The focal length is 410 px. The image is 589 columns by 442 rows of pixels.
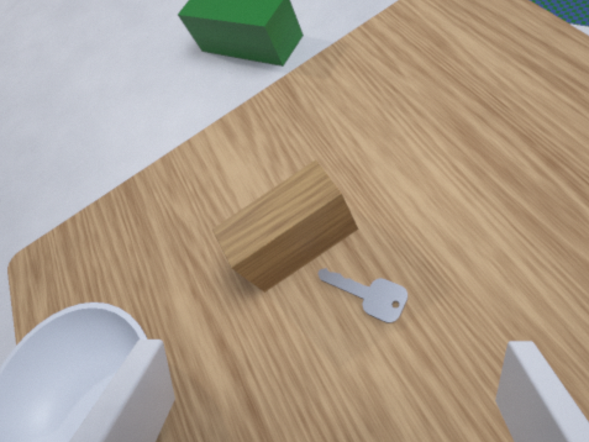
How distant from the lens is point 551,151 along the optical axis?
0.208 meters

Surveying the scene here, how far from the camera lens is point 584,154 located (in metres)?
0.201

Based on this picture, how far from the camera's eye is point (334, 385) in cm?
19.4

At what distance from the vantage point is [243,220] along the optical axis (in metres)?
0.206

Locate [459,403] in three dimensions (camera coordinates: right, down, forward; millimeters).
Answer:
(73, 81, 171)

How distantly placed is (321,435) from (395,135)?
0.172m

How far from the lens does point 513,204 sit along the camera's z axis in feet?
0.665

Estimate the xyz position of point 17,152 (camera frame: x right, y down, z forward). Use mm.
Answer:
(-240, -59, 377)

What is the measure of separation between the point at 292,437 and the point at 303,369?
0.102ft

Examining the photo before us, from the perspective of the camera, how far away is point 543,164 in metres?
0.206

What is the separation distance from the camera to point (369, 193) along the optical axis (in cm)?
23.5

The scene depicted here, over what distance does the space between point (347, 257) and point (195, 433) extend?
119mm

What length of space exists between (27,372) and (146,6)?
1.139 ft

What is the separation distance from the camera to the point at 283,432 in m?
0.192
